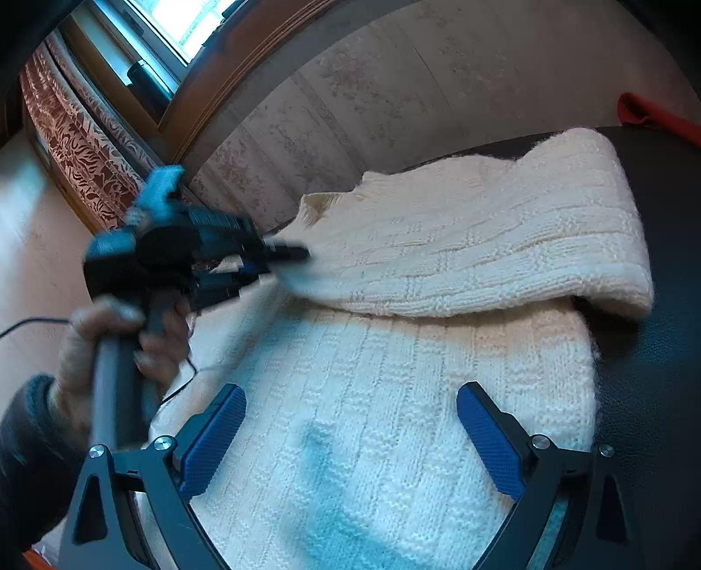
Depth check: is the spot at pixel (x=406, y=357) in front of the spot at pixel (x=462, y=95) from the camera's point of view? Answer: Yes
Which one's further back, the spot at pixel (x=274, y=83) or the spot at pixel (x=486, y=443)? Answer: spot at pixel (x=274, y=83)
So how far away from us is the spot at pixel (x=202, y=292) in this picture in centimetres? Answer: 15.8
